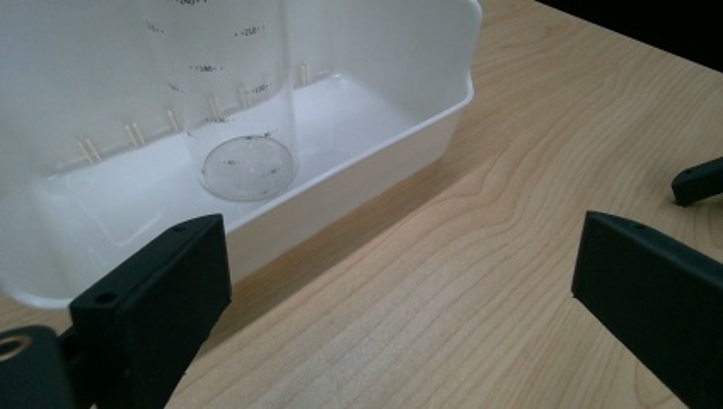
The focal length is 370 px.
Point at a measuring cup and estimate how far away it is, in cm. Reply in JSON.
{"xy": [219, 38], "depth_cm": 14.3}
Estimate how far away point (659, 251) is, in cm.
7.0
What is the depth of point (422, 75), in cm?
24.4
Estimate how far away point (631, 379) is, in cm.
16.0
